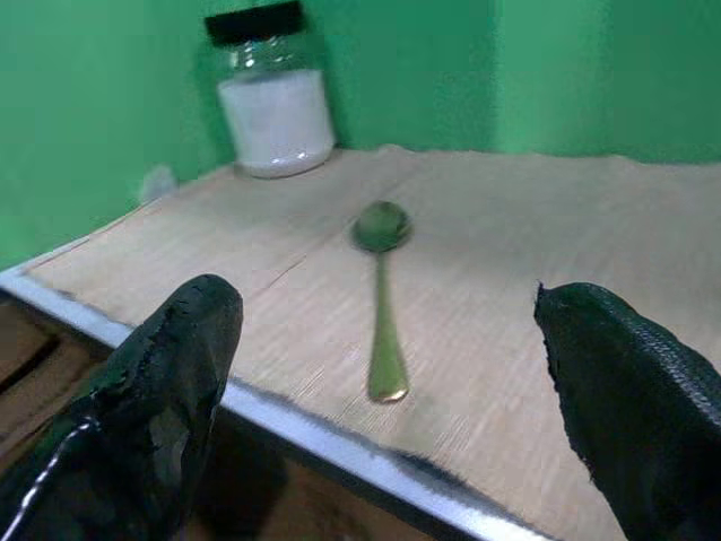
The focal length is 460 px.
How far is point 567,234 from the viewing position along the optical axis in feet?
1.028

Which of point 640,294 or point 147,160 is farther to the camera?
point 147,160

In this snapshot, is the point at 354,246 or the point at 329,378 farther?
the point at 354,246

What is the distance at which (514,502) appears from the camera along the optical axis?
0.170m

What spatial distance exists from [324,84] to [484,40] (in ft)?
0.632

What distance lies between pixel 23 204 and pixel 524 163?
45.8 cm

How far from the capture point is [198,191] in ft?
1.634

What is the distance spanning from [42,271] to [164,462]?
1.385 ft

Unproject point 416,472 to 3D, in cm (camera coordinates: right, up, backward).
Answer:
(2.3, -8.2, -18.8)

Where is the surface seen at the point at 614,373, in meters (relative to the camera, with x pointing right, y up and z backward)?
(0.040, -0.016, -0.073)

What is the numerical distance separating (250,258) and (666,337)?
318 mm

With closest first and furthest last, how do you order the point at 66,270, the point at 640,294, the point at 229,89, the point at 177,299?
1. the point at 177,299
2. the point at 640,294
3. the point at 66,270
4. the point at 229,89

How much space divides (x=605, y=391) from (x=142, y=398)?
0.071 m

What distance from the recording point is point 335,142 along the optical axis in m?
0.547

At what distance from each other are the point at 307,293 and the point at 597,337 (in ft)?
0.782

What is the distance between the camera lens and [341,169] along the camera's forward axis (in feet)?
1.602

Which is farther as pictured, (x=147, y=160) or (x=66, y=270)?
(x=147, y=160)

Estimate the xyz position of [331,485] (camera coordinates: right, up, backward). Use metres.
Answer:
(-0.013, -0.096, -0.206)

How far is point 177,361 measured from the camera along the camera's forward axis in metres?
0.070

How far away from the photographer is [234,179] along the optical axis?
1.688ft

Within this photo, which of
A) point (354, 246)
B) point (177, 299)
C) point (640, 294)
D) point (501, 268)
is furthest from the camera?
point (354, 246)

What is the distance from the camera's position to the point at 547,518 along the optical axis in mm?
163

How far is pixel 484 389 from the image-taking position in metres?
0.215
